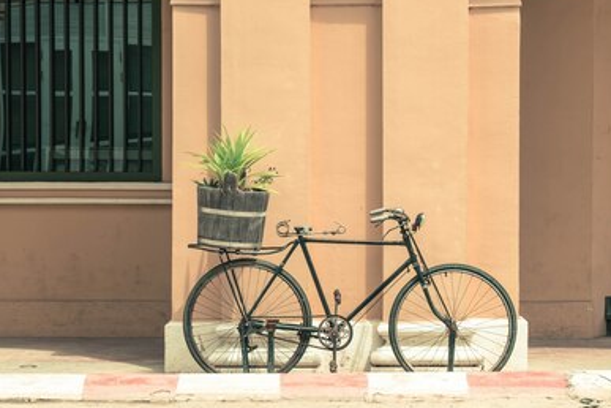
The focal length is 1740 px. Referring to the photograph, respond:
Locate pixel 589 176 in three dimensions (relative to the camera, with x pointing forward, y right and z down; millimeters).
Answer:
(13595, 2232, -217)

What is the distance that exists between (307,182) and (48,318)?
3051 millimetres

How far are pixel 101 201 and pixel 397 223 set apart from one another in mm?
2974

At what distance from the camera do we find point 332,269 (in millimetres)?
11305

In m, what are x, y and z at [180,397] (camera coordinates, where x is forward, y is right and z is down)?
(10.28, -0.74, 1.15)

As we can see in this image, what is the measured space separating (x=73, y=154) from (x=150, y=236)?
91 centimetres

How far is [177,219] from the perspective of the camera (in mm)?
11333

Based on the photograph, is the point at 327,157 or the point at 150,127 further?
the point at 150,127

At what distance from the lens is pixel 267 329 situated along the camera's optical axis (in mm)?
10940

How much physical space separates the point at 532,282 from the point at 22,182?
4036 mm

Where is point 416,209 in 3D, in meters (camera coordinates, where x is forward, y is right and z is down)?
(11.20, 0.71, 0.04)

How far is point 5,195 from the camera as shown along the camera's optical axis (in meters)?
13.3

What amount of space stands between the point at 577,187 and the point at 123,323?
12.1 feet

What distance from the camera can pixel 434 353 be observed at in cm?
1116

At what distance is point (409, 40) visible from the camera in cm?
1120

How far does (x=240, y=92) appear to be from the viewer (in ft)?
36.7

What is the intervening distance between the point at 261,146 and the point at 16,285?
120 inches

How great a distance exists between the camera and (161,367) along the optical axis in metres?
11.6

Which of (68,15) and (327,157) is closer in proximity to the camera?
(327,157)

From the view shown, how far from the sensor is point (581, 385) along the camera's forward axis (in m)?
10.4
